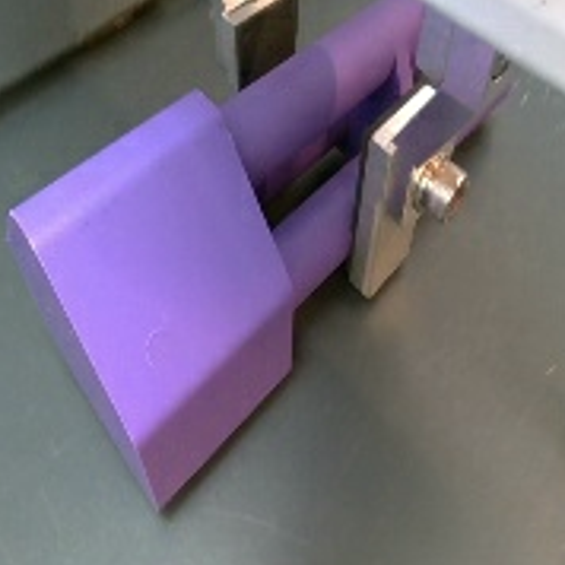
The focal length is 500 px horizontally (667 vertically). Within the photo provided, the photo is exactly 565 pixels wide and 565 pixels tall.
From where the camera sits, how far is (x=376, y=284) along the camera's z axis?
5.24 inches

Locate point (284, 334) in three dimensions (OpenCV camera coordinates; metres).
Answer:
(0.000, 0.009, 0.113)

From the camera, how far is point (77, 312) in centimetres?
8.6

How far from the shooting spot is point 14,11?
17.7 cm

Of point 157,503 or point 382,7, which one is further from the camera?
point 382,7

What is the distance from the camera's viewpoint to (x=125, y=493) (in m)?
0.116

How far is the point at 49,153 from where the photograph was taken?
0.563ft

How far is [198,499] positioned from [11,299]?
7.3cm

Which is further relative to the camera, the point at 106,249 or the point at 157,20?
the point at 157,20

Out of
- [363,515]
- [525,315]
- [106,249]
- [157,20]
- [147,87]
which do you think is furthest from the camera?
[157,20]

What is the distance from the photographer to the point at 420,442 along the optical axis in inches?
4.77

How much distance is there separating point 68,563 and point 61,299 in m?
0.051

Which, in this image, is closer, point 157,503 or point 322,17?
point 157,503

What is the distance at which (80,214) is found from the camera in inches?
3.43

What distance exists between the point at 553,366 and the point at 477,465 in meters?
0.033

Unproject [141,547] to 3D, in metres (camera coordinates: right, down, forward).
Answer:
(-0.032, 0.045, 0.110)

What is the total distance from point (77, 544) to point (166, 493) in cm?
2.3

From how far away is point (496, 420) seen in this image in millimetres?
124

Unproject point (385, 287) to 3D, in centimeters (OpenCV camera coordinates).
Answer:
(3.0, 0.1, 14.4)

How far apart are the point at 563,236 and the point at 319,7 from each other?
0.399 ft

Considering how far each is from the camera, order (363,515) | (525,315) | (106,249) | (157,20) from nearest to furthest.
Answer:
1. (106,249)
2. (363,515)
3. (525,315)
4. (157,20)

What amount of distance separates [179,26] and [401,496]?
16.5cm

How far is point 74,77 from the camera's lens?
0.192 m
